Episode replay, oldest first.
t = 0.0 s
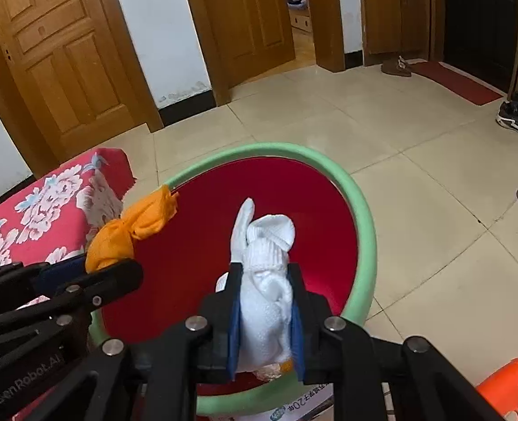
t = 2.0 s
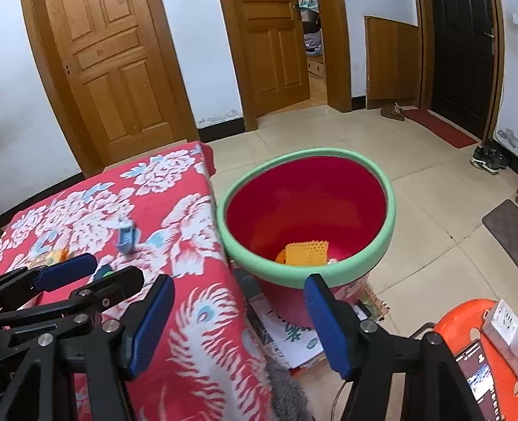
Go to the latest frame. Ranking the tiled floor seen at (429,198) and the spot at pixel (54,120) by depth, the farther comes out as the spot at pixel (54,120).
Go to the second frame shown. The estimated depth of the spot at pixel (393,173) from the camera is 122cm.
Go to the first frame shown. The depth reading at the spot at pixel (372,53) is 173cm.
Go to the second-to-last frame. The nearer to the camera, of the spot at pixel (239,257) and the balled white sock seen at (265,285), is the balled white sock seen at (265,285).
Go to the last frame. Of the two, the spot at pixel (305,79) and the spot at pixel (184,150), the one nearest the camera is the spot at pixel (184,150).
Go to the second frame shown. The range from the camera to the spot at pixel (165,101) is 163cm.
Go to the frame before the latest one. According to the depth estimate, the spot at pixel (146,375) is 6cm from the camera.
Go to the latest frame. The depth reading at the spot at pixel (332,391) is 52cm.
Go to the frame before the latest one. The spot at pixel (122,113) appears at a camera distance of 160cm.
